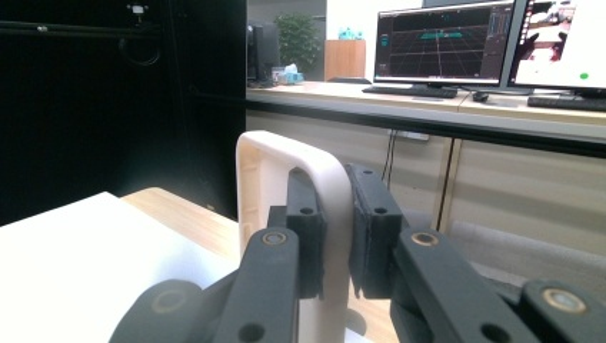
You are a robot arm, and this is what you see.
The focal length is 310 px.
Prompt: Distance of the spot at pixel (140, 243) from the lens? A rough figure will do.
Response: Roughly 46 cm.

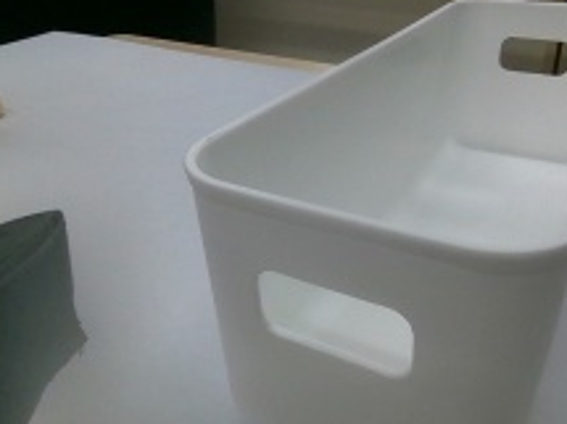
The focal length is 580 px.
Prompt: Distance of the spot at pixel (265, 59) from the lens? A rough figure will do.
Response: Roughly 66 cm.

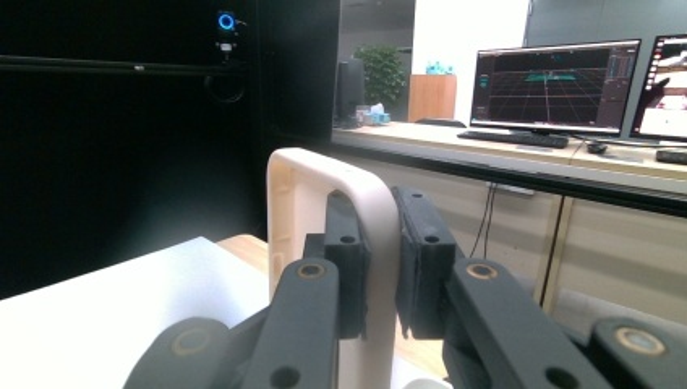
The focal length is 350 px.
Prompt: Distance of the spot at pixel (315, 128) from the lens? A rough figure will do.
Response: Roughly 146 cm.

